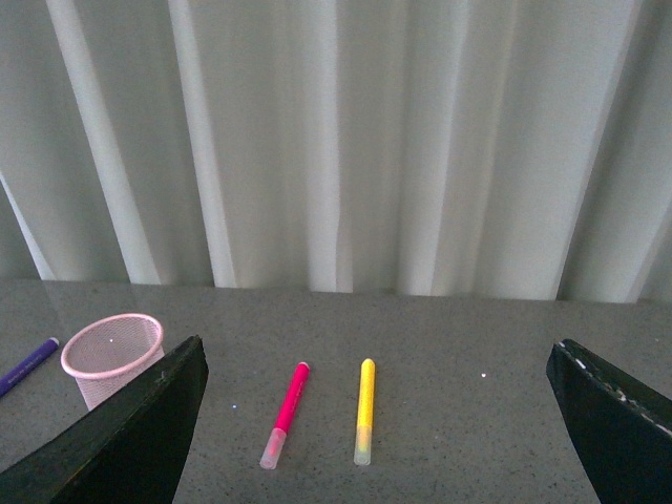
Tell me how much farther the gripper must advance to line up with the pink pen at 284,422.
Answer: 8.1 inches
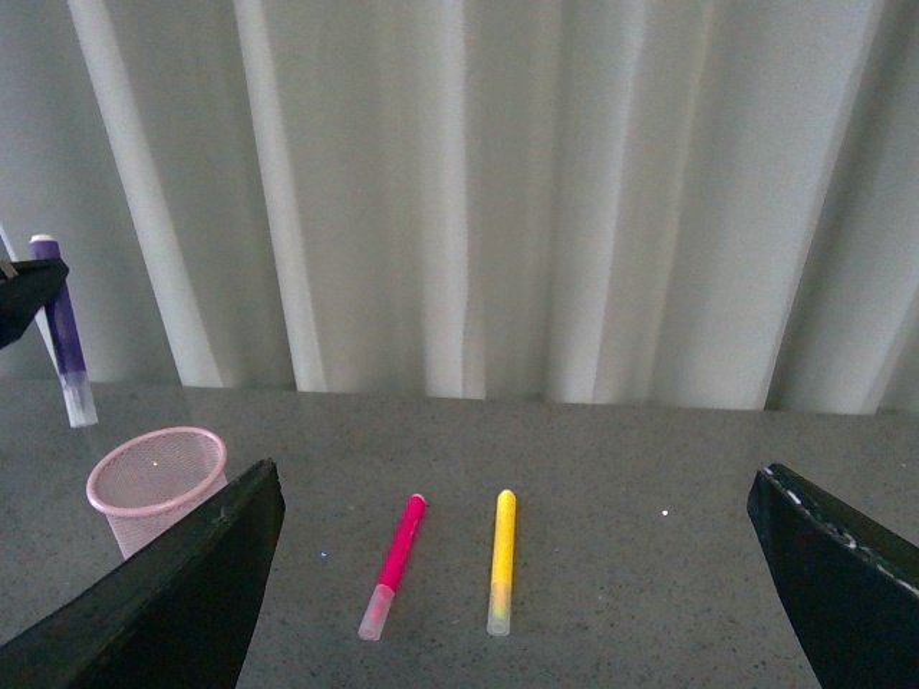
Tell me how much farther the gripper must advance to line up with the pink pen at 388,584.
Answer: 7.8 inches
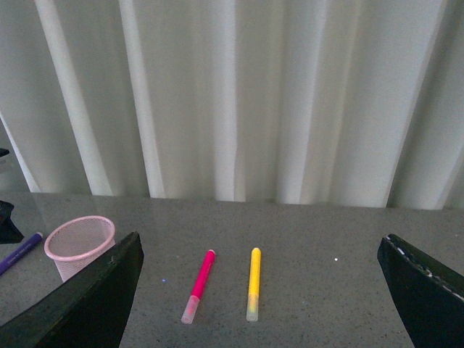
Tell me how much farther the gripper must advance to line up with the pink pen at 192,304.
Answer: 7.2 inches
